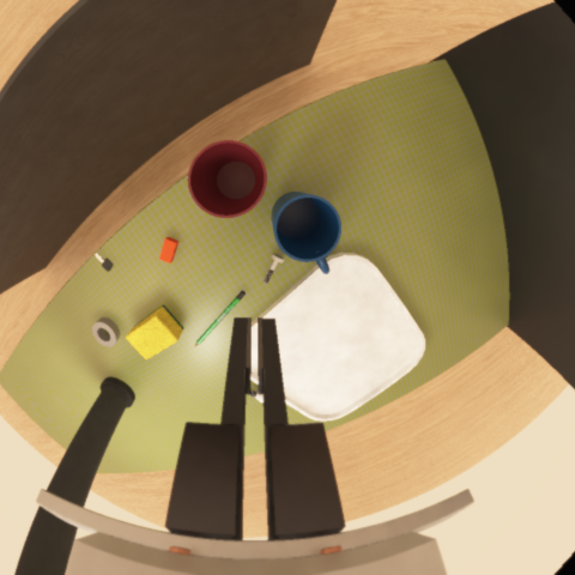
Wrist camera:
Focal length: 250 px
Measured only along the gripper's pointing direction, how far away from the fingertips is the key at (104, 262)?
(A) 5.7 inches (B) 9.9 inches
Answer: B
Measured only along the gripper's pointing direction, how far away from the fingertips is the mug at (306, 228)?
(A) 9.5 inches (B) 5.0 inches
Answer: A
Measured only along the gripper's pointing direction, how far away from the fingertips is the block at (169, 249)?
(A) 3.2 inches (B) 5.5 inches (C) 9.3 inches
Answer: C
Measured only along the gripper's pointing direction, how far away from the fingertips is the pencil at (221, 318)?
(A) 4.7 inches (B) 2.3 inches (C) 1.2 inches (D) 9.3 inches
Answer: D
